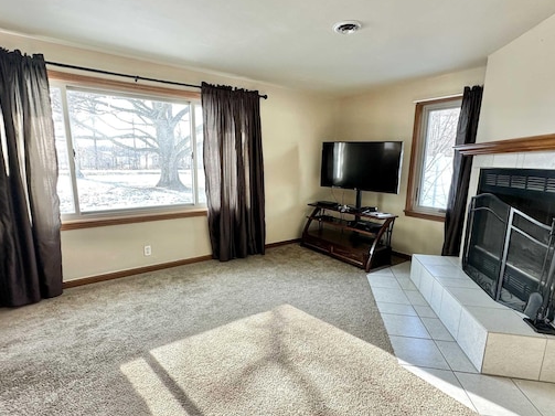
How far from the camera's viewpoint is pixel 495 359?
1.76m

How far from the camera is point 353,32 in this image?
7.43 ft

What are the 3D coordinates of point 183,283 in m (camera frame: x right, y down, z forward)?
(-0.99, 0.79, 3.00)

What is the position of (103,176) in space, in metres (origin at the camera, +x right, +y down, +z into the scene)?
(-1.78, -0.32, 2.92)

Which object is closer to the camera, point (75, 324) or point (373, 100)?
point (75, 324)

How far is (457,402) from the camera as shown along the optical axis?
156 centimetres

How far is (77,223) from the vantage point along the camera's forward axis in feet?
9.10

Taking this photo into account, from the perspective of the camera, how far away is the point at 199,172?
138 inches

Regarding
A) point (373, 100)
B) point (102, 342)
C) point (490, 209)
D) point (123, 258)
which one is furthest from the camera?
point (373, 100)

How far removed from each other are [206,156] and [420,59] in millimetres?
2420

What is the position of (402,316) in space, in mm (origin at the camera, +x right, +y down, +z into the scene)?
(1048, 915, 2434)

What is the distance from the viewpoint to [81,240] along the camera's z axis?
2.83 metres

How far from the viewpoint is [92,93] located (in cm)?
278

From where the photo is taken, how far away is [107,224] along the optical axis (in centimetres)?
294

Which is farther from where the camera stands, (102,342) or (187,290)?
(187,290)

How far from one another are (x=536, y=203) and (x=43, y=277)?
13.2 ft

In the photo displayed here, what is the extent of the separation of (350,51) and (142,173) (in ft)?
7.98

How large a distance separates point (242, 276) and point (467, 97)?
3026 millimetres

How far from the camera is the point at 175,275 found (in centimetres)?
320

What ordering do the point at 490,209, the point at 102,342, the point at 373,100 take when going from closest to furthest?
the point at 102,342
the point at 490,209
the point at 373,100

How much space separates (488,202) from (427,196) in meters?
1.15

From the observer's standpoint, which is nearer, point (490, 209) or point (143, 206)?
point (490, 209)

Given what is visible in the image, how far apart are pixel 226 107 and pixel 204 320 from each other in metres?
2.39
